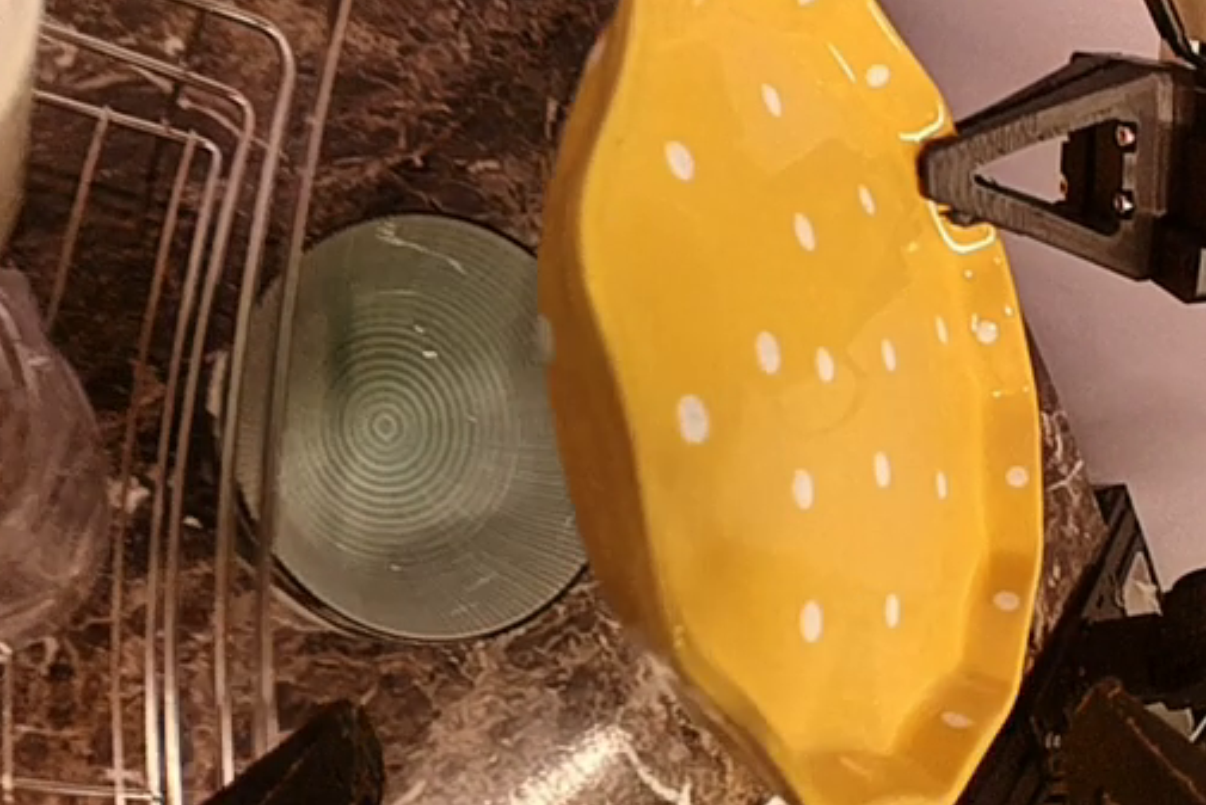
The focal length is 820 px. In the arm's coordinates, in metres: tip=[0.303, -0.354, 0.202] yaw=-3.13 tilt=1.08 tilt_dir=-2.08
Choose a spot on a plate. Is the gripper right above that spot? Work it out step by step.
Plate: at (794, 395)
Spot straight below the gripper: (315, 691)
Error right in the image ≈ 0.038 m
Error up in the image ≈ 0.064 m
Image right, in the arm's axes = (cos(yaw), sin(yaw)) = (cos(-3.13), sin(-3.13)) = (-1.000, -0.012)
Image up, in the arm's axes = (-sin(yaw), cos(yaw)) = (0.012, -1.000)
Move = error right × image right + error up × image up = 0.038 × (-1.000, -0.012) + 0.064 × (0.012, -1.000) = (-0.037, -0.064) m
Goal = tip + move = (0.303, -0.354) + (-0.037, -0.064) = (0.266, -0.418) m
Length of the move = √((-0.037)² + (-0.064)²) = 0.074 m
Lined up (within 0.02 m)? 0.074 ≥ 0.02, so no
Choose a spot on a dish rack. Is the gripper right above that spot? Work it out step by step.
Dish rack: at (194, 8)
Spot straight below the gripper: (315, 691)
Error right in the image ≈ -0.098 m
Error up in the image ≈ 0.225 m
Image right, in the arm's axes = (cos(yaw), sin(yaw)) = (cos(-3.13), sin(-3.13)) = (-1.000, -0.012)
Image up, in the arm's axes = (-sin(yaw), cos(yaw)) = (0.012, -1.000)
Move = error right × image right + error up × image up = -0.098 × (-1.000, -0.012) + 0.225 × (0.012, -1.000) = (0.101, -0.224) m
Goal = tip + move = (0.303, -0.354) + (0.101, -0.224) = (0.404, -0.578) m
Length of the move = √(0.101² + (-0.224)²) = 0.246 m
Lined up (within 0.02 m)? 0.246 ≥ 0.02, so no
